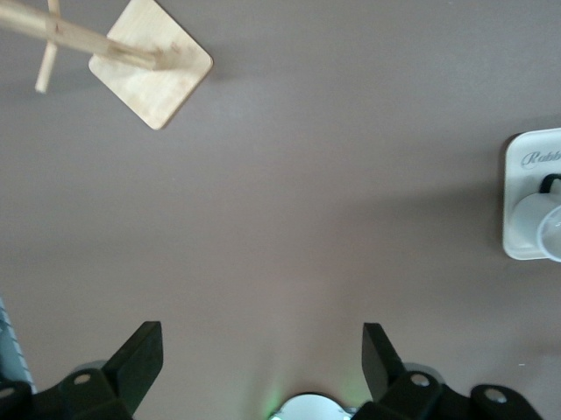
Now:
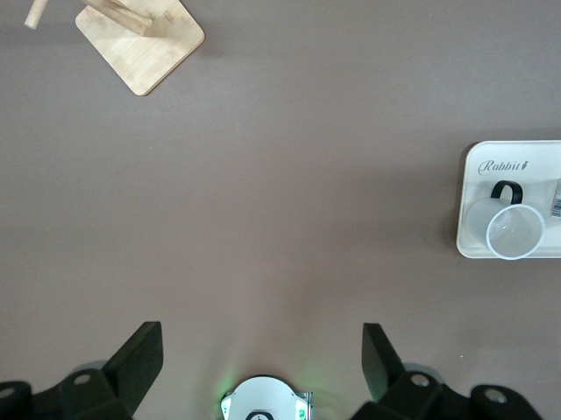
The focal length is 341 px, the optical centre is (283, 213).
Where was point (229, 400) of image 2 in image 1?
[276, 418]
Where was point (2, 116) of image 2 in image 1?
[35, 165]
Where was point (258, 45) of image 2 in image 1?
[267, 62]
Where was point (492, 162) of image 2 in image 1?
[537, 153]
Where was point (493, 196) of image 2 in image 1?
[541, 191]
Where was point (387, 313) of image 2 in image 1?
[435, 324]
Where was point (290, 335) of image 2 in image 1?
[332, 352]
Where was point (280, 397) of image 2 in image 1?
[326, 414]
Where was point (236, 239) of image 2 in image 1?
[267, 260]
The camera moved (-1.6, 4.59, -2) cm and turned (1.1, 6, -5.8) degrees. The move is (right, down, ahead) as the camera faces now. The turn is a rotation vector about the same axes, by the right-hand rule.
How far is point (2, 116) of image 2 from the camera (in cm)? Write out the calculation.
Same point in image 1: (35, 165)
Lens distortion: small
Without the rotation = (35, 165) rotated by (-1.1, -6, 5.8) degrees = (-17, 139)
Parallax in y = 139 − 116 = 23 px
Pixels from centre = 139 − 213 = -74 px
Depth = (focal length × move down − pixels from centre × move ahead) ÷ parallax = (341 × 4.59 − (-74) × (-2)) ÷ 23 = (1565.19 − 148) ÷ 23 = 1417.19 ÷ 23 = 61.6 cm
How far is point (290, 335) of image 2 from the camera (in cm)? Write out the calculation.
Same point in image 1: (332, 352)
Lens distortion: small
Without the rotation = (332, 352) rotated by (-1.1, -6, 5.8) degrees = (282, 361)
Parallax in y = 361 − 335 = 26 px
Pixels from centre = 361 − 213 = 148 px
Depth = (focal length × move down − pixels from centre × move ahead) ÷ parallax = (341 × 4.59 − 148 × (-2)) ÷ 26 = (1565.19 − (-296)) ÷ 26 = 1861.19 ÷ 26 = 71.6 cm
